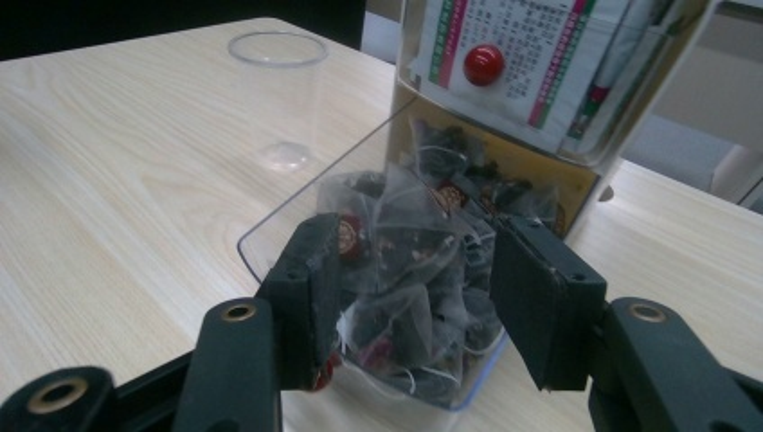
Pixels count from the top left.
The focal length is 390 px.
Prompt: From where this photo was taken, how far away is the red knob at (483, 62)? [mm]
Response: Somewhere near 167 mm.

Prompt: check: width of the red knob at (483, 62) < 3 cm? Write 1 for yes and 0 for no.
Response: 1

